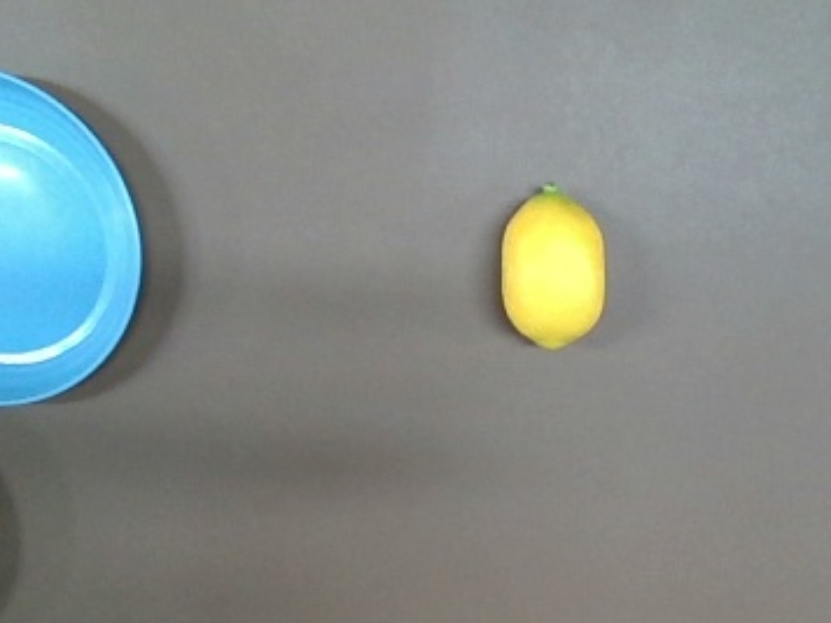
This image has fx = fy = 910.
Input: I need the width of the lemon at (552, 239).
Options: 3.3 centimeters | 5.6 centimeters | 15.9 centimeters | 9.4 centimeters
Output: 5.6 centimeters
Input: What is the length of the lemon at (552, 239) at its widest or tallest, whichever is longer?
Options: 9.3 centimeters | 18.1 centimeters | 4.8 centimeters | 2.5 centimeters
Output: 9.3 centimeters
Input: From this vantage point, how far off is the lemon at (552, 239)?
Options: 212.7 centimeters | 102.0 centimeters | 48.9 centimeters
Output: 48.9 centimeters
